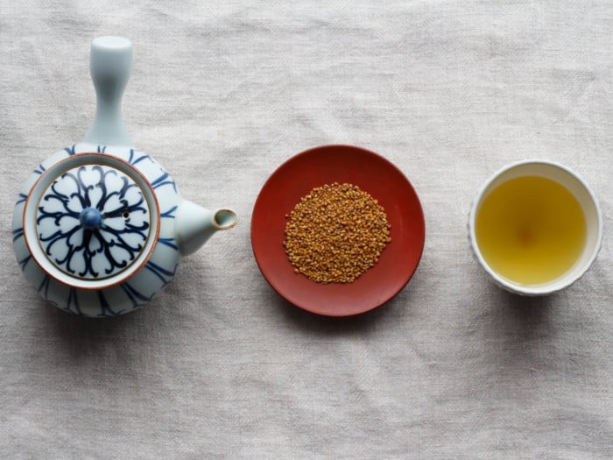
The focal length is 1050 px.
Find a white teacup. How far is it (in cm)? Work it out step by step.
Position in the image: (535, 228)
Edges: (535, 159), (535, 294)
Size in pixels = 294 − 159 = 135 px
Physical size ≈ 9.1 cm
Distance from the camera = focal length × physical size / size in pixels = 1050 × 9.1 / 135 = 70.8 cm
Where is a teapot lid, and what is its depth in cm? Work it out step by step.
Position in the image: (92, 220)
Edges: (43, 269), (137, 171)
Size in pixels = √((137 − 43)² + (269 − 171)²) = 136 px
Physical size ≈ 8.2 cm
Distance from the camera = focal length × physical size / size in pixels = 1050 × 8.2 / 136 = 63.3 cm
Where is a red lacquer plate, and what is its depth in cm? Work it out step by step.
Position in the image: (369, 182)
Edges: (260, 193), (418, 263)
Size in pixels = √((418 − 260)² + (263 − 193)²) = 173 px
Physical size ≈ 12.1 cm
Distance from the camera = focal length × physical size / size in pixels = 1050 × 12.1 / 173 = 73.4 cm
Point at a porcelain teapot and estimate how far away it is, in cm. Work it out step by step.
Position in the image: (107, 210)
Edges: (99, 315), (117, 37)
Size in pixels = √((117 − 99)² + (315 − 37)²) = 279 px
Physical size ≈ 16.9 cm
Distance from the camera = focal length × physical size / size in pixels = 1050 × 16.9 / 279 = 63.6 cm
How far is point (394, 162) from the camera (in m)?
0.749
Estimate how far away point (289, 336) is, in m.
0.739
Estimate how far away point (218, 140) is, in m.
0.747
